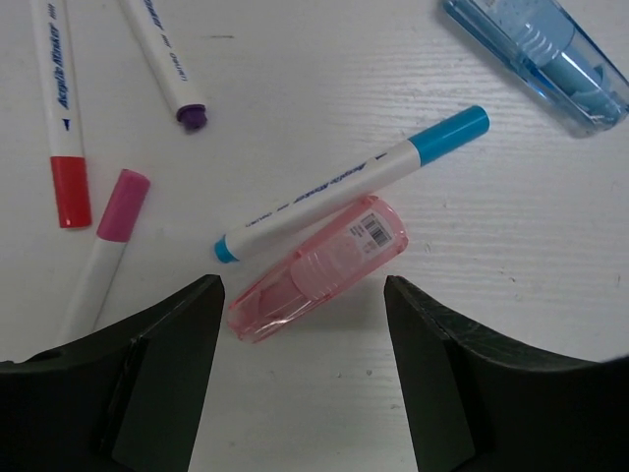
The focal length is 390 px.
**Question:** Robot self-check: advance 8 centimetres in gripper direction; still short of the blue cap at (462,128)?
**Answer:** No.

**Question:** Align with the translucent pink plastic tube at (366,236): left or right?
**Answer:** Right.

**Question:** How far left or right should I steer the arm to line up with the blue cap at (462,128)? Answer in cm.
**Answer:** Right by 6.3 centimetres.

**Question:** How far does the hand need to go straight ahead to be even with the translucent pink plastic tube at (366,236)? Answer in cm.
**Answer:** Approx. 1.6 centimetres.

